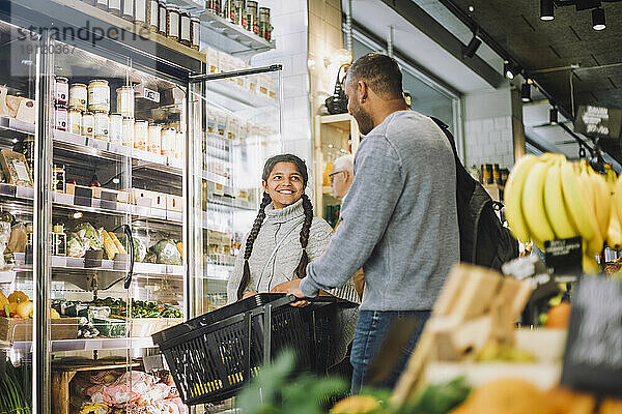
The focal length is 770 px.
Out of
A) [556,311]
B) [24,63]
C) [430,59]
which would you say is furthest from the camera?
[430,59]

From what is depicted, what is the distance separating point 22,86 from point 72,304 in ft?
3.43

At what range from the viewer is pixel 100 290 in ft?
13.0

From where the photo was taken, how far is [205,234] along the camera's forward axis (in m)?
4.50

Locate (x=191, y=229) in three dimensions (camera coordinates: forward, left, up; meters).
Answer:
(4.45, 0.69, -0.13)

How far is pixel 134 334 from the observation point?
13.1 feet

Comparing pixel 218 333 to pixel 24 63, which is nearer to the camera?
pixel 218 333

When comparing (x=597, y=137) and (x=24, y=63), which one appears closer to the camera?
(x=597, y=137)

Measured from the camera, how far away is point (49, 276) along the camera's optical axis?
3.38 m

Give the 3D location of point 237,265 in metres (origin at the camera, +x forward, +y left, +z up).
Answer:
(3.60, 0.34, -0.27)

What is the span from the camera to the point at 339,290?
11.2ft

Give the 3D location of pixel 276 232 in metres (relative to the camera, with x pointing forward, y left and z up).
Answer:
(3.63, 0.16, -0.12)

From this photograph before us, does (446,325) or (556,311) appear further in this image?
(556,311)

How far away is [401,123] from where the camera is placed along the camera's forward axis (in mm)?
2107

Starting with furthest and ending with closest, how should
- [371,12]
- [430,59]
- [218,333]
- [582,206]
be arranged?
[430,59]
[371,12]
[218,333]
[582,206]

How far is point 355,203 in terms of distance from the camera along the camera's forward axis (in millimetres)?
2027

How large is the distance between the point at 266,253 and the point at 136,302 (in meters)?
0.93

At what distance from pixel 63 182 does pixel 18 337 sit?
764 millimetres

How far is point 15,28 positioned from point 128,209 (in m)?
1.07

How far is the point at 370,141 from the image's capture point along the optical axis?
2.09 meters

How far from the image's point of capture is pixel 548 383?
72 centimetres

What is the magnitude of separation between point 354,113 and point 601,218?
1100 mm

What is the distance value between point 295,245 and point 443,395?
2.84m
